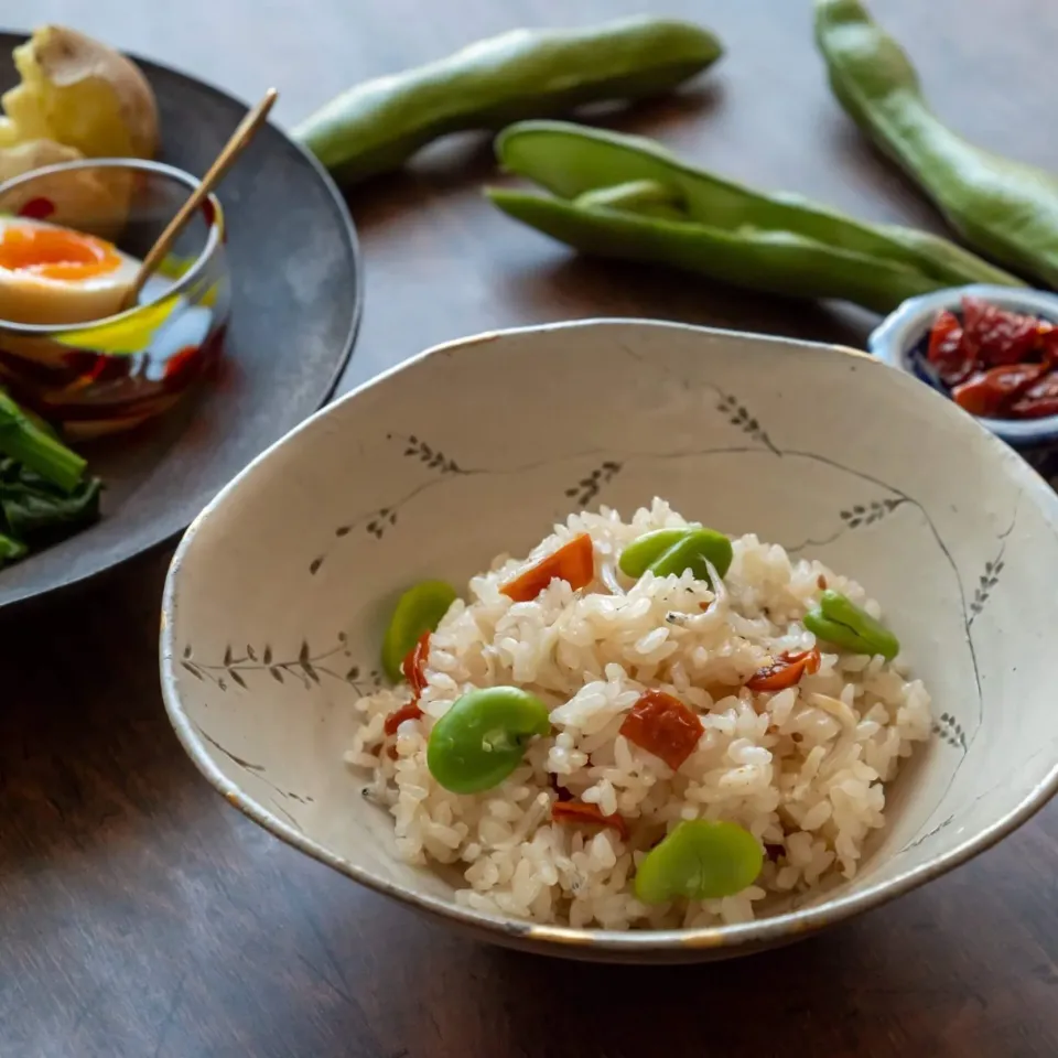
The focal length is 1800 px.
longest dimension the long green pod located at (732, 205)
139 mm

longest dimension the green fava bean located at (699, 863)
22 mm

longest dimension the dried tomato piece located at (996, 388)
21 mm

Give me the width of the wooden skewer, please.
3 mm

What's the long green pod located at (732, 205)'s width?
26 mm

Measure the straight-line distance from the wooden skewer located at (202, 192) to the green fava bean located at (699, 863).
205 mm

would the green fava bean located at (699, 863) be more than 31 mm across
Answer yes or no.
No

